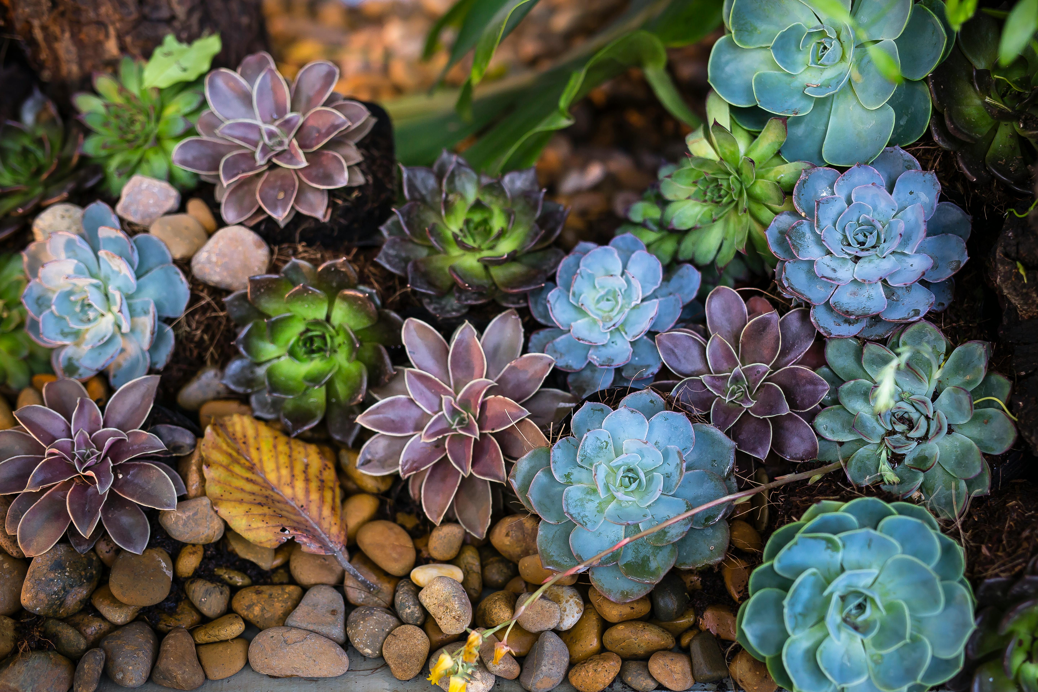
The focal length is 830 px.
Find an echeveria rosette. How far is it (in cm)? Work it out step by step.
Pixel: (629, 494)
Edge pixels: (529, 508), (733, 479)
Span in pixels = sqrt((733 - 529)^2 + (508 - 479)^2) = 206 px
True span ≈ 9.1 cm
Distance from the camera = focal length * true span / span in pixels = 830 * 9.1 / 206 = 36.7 cm
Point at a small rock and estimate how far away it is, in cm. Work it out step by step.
Pixel: (296, 654)
Edge pixels: (249, 647), (349, 661)
Span in pixels = sqrt((349 - 249)^2 + (661 - 647)^2) = 101 px
True span ≈ 4.5 cm
Distance from the camera = focal length * true span / span in pixels = 830 * 4.5 / 101 = 37.0 cm
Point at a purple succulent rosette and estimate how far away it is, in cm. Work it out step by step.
Pixel: (461, 416)
Edge pixels: (411, 493), (521, 321)
Span in pixels = sqrt((521 - 411)^2 + (493 - 321)^2) = 204 px
True span ≈ 10.0 cm
Distance from the camera = focal length * true span / span in pixels = 830 * 10.0 / 204 = 40.7 cm
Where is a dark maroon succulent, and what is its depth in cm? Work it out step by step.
Pixel: (749, 374)
Edge pixels: (706, 303), (816, 457)
Span in pixels = sqrt((816 - 706)^2 + (457 - 303)^2) = 189 px
True span ≈ 8.9 cm
Distance from the camera = focal length * true span / span in pixels = 830 * 8.9 / 189 = 39.1 cm
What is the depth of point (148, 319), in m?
0.44
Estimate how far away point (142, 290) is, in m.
0.45
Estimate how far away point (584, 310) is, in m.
0.41
